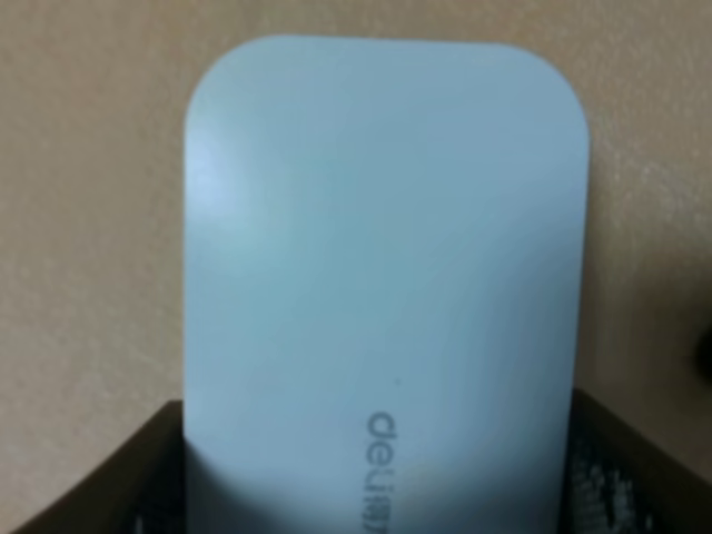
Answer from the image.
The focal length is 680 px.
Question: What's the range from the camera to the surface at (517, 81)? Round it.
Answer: Around 10 centimetres.

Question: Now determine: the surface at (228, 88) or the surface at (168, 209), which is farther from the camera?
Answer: The surface at (168, 209).

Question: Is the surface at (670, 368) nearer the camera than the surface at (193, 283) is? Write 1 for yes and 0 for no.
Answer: 0

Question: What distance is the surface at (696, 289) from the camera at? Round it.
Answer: Around 14 centimetres.

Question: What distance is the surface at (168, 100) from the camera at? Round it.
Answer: Around 13 centimetres.

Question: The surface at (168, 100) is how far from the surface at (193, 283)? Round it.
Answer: Around 4 centimetres.

